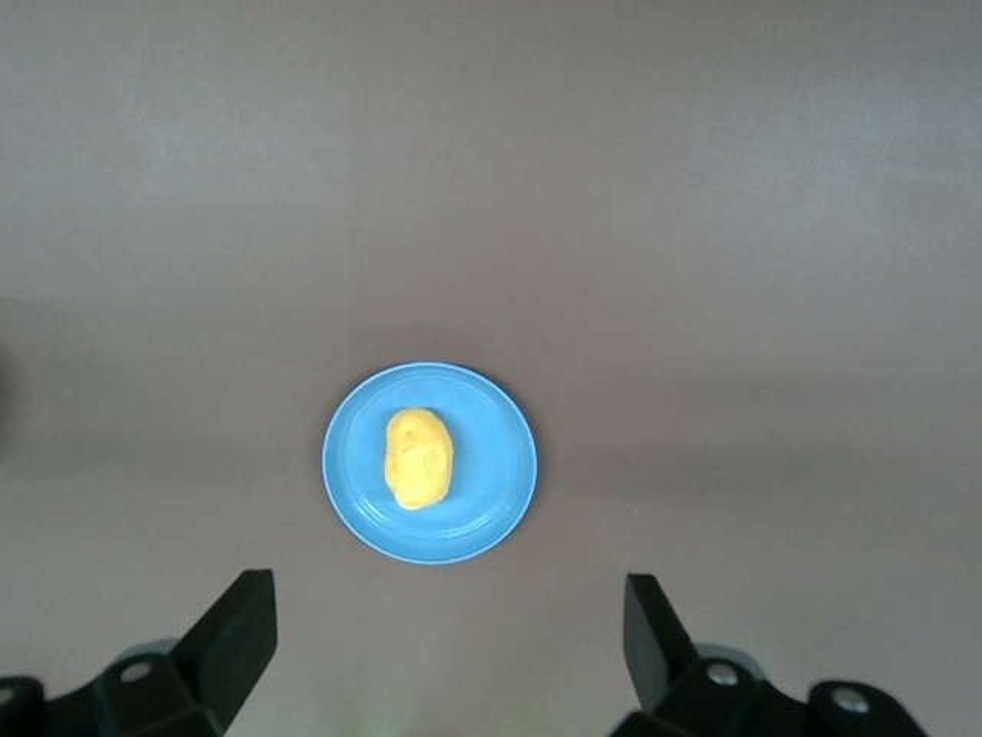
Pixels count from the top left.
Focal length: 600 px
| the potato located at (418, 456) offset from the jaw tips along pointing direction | 35 centimeters |
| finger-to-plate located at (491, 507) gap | 41 centimeters |
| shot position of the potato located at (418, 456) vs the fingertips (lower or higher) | Higher |
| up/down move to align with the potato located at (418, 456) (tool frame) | 6 centimeters down |
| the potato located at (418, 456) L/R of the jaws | Left |
